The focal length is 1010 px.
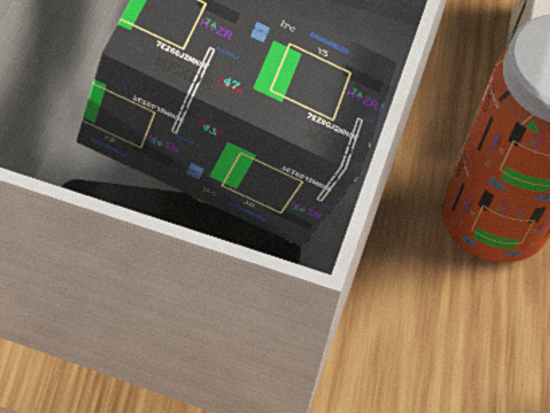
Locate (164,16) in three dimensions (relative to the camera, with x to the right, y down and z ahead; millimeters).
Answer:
(-49, -84, 451)

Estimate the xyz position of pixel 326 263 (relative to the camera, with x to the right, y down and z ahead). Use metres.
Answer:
(0.029, 0.032, 0.572)

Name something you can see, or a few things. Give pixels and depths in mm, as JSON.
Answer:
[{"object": "jar", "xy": [537, 134], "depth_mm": 480}, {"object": "box", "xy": [235, 101], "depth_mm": 442}]

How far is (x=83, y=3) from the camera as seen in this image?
582 mm

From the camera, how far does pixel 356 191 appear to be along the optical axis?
59.9 centimetres

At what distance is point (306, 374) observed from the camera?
1.459ft

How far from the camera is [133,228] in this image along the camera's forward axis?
0.386 meters

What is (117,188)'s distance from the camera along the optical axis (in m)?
0.579

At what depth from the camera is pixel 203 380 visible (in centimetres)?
49.0

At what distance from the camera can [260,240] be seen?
56.7 cm

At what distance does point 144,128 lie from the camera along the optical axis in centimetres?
46.3
